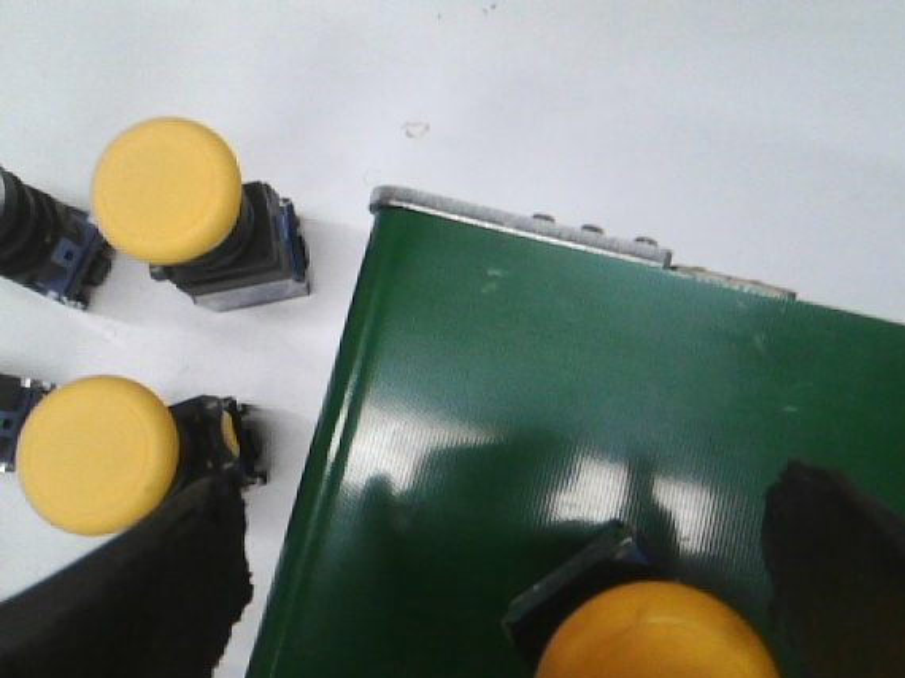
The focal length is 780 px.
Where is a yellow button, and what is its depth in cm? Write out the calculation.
Pixel: (100, 440)
Opposite edges: (23, 484), (173, 424)
Apparent size = √((173 − 23)² + (484 − 424)²) = 162 px
Actual size ≈ 3.7 cm
Depth = focal length × actual size / apparent size = 780 × 3.7 / 162 = 17.8 cm
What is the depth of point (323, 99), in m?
0.283
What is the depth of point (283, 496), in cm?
26.0
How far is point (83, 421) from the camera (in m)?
0.189
